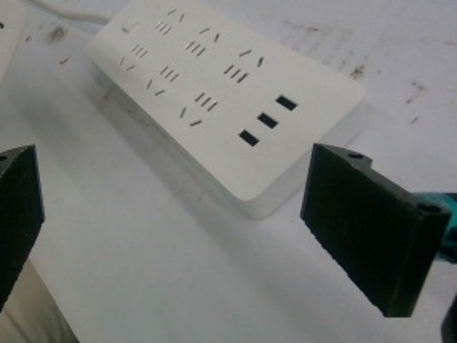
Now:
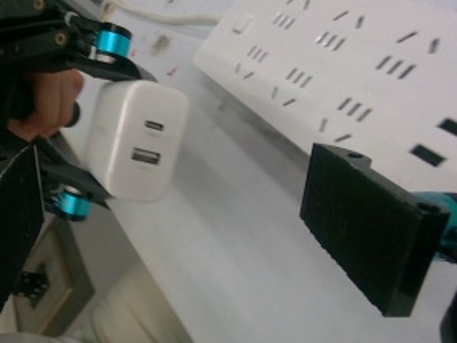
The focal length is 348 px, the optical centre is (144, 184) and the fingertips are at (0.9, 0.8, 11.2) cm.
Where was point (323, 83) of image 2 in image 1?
[186, 80]
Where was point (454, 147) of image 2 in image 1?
[265, 133]
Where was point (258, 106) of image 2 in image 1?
[135, 94]
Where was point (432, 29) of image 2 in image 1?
[260, 50]
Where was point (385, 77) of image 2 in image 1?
[229, 80]
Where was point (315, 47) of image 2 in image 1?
[184, 51]
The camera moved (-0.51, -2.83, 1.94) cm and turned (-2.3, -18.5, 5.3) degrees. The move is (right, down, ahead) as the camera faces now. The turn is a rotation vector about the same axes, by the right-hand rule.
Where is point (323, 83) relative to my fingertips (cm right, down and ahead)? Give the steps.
Same point in image 1: (186, 80)
Lens distortion: small
With the camera's turn undone = (186, 80) rotated by (2.3, 18.5, -5.3) degrees = (298, 44)
Disparity in y = 44 - 83 = -39 px
Pixels from centre = 44 - 184 = -140 px
Depth = (focal length * move down - pixels from centre * move ahead) / disparity = (348 * (-2.83) - (-140) * 1.94) / (-39) = (-984.84 - (-271.6)) / (-39) = -713.24 / (-39) = 18.3 cm
Right of the camera = (x - centre x) * depth / focal length = (323 - 144) * 18.3 / 348 = 9.4 cm
Down from the camera = (y - centre y) * depth / focal length = (83 - 184) * 18.3 / 348 = -5.3 cm
Offset = (right, down, depth) - fingertips = (9.4, -5.3, 18.3) - (0.9, 0.8, 11.2) = (8.5, -6.1, 7.1) cm
Is that point where the fingertips would close? no
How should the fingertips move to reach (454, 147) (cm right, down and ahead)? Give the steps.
Same point in image 1: (265, 133)
Lens distortion: small
With the camera's turn undone = (265, 133) rotated by (2.3, 18.5, -5.3) degrees = (407, 88)
Disparity in y = 88 - 147 = -59 px
Pixels from centre = 88 - 184 = -96 px
Depth = (focal length * move down - pixels from centre * move ahead) / disparity = (348 * (-2.83) - (-96) * 1.94) / (-59) = (-984.84 - (-186.24)) / (-59) = -798.6 / (-59) = 13.5 cm
Right of the camera: about 12.2 cm
Down from the camera: about -1.4 cm
Offset = (right, down, depth) - fingertips = (12.2, -1.4, 13.5) - (0.9, 0.8, 11.2) = (11.3, -2.2, 2.3) cm
Is that point where the fingertips would close? no
